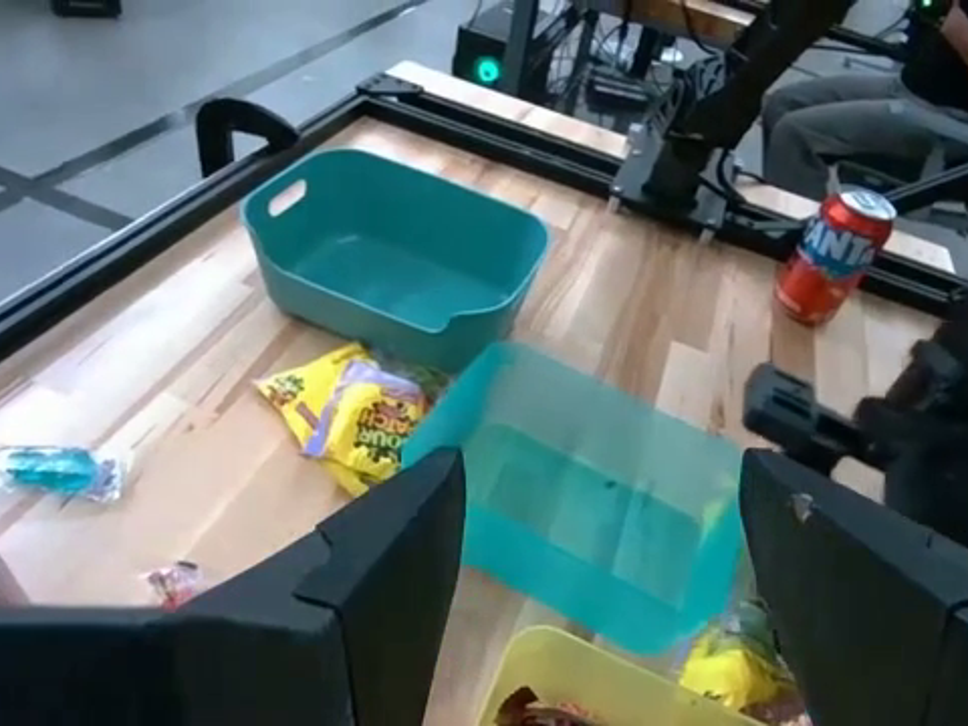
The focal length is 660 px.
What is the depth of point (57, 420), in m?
0.387
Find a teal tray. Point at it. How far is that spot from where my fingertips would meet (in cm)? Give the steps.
Where the fingertips would meet: pixel (611, 482), depth ≈ 11.0 cm
Teal tray: pixel (400, 259), depth ≈ 56.7 cm
Ahead = object depth - fingertip depth = 56.7 - 11.0 = 45.7 cm
Right of the fingertips ≈ -14.1 cm
Down from the fingertips ≈ -11.4 cm
Total distance = √(ahead² + right² + down²) = √(45.7² + (-14.1)² + (-11.4)²) = 49.2 cm
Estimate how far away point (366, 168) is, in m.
0.540
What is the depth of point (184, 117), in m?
2.357
